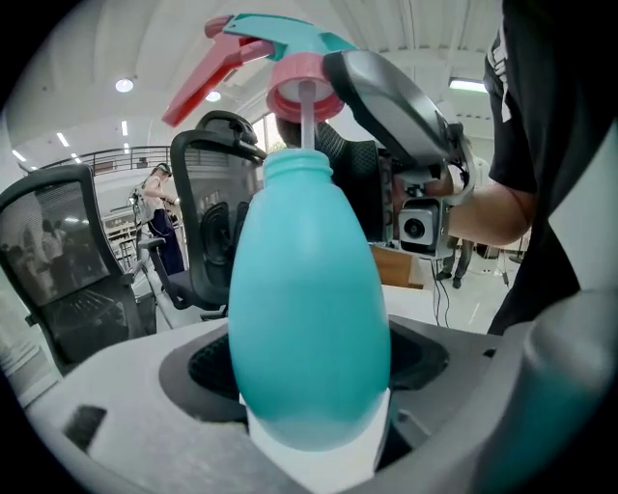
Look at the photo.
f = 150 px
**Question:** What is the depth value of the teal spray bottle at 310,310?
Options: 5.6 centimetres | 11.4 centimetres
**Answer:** 5.6 centimetres

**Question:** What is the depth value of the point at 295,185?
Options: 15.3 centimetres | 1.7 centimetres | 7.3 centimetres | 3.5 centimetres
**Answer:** 7.3 centimetres

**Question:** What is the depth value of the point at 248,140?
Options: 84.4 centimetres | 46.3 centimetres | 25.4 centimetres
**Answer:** 46.3 centimetres

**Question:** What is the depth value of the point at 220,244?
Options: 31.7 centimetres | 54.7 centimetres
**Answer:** 54.7 centimetres

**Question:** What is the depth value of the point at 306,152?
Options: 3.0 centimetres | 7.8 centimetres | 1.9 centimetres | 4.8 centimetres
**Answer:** 7.8 centimetres

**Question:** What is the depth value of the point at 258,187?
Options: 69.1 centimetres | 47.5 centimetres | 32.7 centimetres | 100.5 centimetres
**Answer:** 69.1 centimetres

